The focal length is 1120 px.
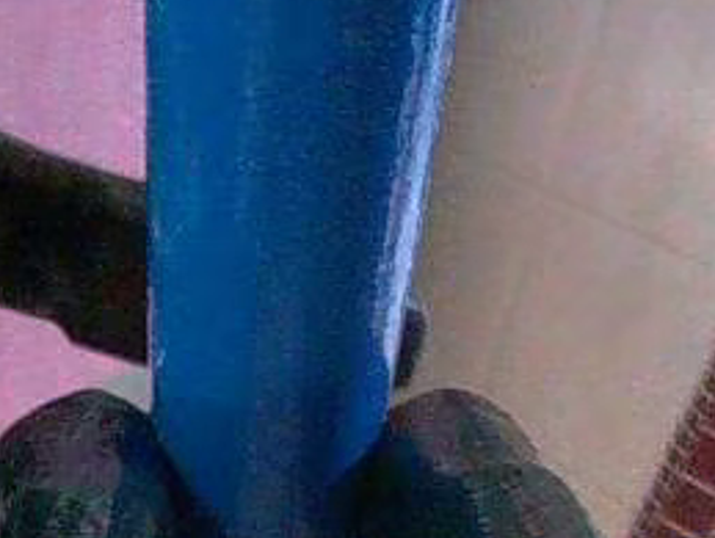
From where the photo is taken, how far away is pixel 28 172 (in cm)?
15.5

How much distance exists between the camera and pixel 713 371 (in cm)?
90.5

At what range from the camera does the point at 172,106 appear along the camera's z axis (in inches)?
3.04

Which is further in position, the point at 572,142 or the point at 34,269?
the point at 572,142

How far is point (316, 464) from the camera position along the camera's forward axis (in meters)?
0.09

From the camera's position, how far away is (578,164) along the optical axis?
0.94 metres

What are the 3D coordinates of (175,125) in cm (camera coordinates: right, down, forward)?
(-1.3, -1.0, 7.8)

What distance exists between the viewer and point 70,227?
159 millimetres

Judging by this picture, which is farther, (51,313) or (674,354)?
(674,354)

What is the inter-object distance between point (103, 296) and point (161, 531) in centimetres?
8.7

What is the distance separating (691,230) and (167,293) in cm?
85.1

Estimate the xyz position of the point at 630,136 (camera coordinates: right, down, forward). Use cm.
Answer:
(20.5, -9.9, 91.1)

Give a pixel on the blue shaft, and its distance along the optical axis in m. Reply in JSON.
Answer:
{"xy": [291, 147], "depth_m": 0.076}

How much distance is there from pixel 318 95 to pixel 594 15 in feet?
2.86

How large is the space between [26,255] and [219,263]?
0.09 metres

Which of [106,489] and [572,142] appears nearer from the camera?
[106,489]

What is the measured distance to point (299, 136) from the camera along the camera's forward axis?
2.97 inches

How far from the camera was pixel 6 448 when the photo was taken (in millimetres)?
90
